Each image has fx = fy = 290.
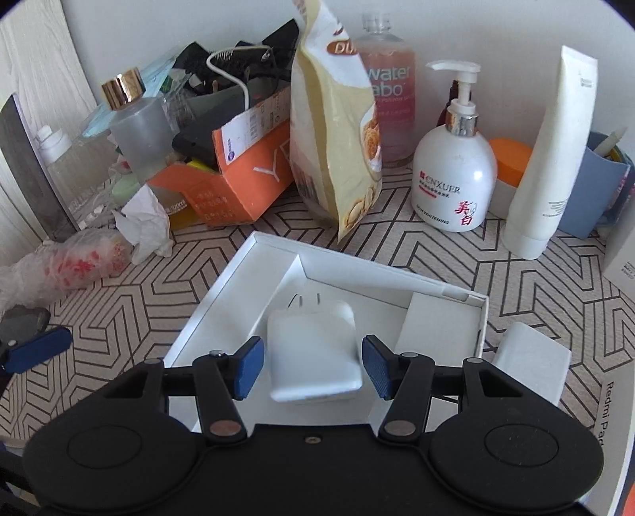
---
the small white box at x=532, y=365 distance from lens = 5 in.
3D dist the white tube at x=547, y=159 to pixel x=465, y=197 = 3 in.
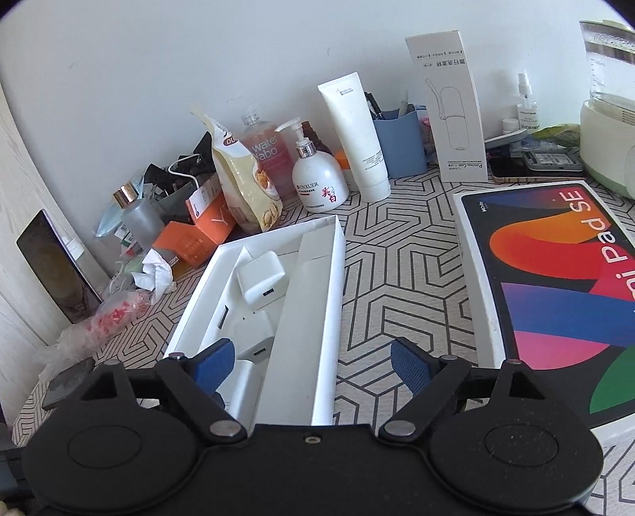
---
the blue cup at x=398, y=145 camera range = 16 in.
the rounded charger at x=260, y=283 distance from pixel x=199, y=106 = 17 in.
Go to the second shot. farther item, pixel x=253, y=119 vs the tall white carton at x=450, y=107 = Pixel x=253, y=119.
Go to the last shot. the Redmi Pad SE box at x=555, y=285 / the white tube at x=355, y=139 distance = 12 in.
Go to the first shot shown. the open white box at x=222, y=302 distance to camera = 8 in.
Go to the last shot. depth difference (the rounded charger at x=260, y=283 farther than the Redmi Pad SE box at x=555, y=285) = 6 in.
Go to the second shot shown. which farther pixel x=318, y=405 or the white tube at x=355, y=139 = The white tube at x=355, y=139.
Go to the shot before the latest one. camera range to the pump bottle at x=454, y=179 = 8 in.
